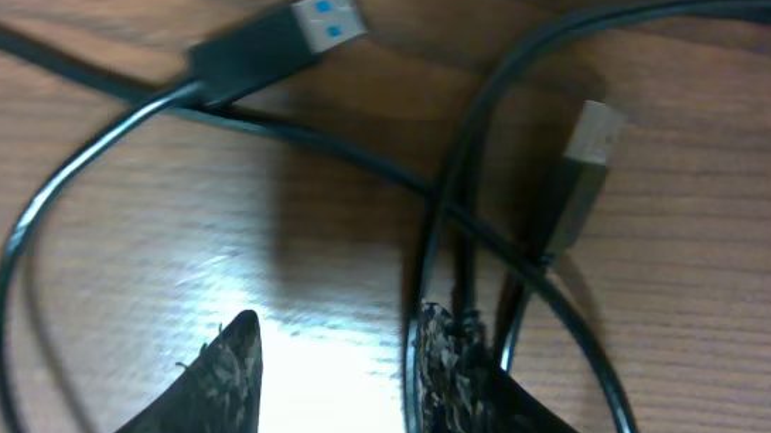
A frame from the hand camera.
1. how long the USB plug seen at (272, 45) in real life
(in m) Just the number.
0.041
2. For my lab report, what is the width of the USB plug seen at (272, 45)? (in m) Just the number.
0.015
